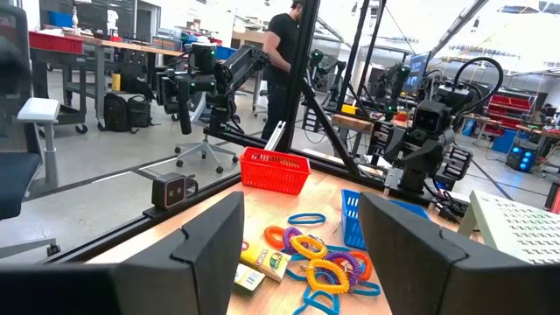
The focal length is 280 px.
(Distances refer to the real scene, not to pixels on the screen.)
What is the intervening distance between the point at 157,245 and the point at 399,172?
0.776 m

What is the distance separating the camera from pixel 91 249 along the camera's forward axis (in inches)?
13.39

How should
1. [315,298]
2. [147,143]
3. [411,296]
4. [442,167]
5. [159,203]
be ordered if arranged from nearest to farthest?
1. [411,296]
2. [315,298]
3. [159,203]
4. [442,167]
5. [147,143]

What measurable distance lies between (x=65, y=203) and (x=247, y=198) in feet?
5.746

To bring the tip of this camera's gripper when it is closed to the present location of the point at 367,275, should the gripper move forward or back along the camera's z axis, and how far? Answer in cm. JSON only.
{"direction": "forward", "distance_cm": 27.2}

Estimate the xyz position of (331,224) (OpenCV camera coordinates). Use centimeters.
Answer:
(9.6, 12.6, 52.0)

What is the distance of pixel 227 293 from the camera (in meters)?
0.084

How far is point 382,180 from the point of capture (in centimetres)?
76.5

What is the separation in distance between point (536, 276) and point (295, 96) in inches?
30.50

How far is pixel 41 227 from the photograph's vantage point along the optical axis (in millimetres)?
1501

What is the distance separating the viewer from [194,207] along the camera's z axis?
19.16 inches

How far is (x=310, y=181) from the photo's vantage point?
27.86 inches

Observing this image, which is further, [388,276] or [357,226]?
[357,226]

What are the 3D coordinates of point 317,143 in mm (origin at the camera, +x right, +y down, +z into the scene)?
(312, -102, 2305)

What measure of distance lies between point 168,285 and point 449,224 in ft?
2.295

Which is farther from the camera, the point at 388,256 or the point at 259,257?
the point at 259,257

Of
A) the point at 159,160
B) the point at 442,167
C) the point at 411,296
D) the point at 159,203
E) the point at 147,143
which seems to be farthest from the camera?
the point at 147,143

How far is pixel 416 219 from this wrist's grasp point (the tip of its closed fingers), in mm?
42

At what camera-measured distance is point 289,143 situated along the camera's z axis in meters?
0.836

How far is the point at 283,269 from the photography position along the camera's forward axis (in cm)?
35.5

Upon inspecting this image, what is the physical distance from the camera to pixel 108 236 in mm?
368

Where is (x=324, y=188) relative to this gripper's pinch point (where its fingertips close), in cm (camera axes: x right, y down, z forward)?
(9.8, 6.0, 56.9)

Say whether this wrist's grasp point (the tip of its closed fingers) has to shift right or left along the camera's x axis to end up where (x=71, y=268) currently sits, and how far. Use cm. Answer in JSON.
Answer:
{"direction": "left", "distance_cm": 3.6}

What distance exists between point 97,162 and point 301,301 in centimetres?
261.3

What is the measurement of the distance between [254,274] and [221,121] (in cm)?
66.3

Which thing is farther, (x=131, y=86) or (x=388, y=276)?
(x=131, y=86)

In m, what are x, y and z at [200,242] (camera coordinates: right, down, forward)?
(-0.018, 0.021, 0.067)
